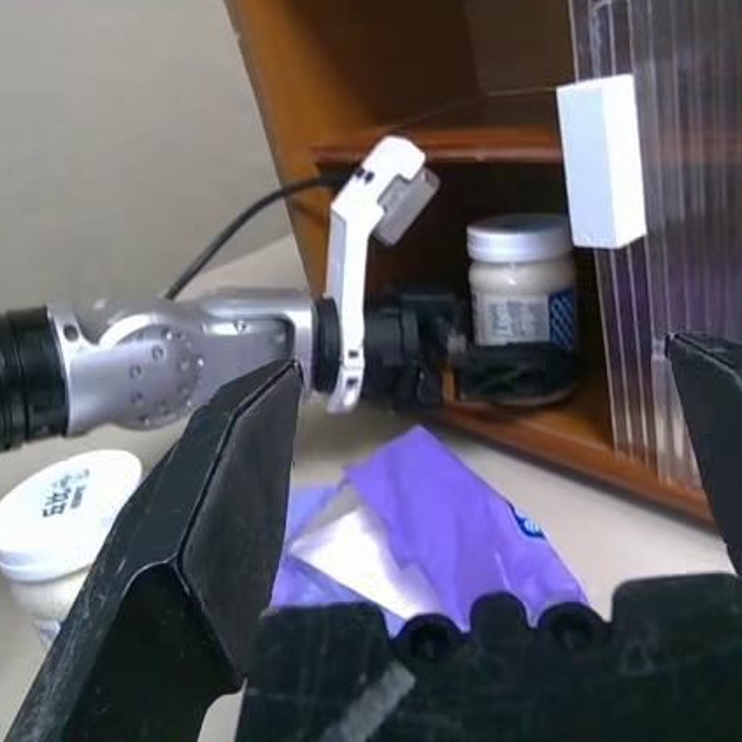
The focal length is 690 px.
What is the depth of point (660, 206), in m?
0.241
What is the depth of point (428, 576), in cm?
22.6
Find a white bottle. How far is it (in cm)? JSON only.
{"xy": [520, 276], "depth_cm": 32.6}
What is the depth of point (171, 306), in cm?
29.6
